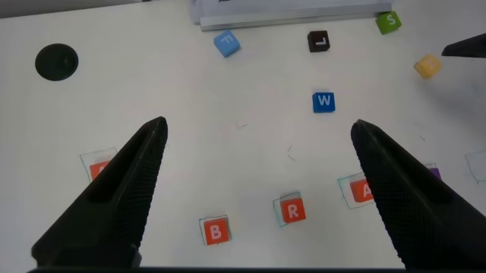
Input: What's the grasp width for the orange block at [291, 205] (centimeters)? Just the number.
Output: 3.3
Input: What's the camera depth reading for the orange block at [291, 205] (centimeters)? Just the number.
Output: 34.5
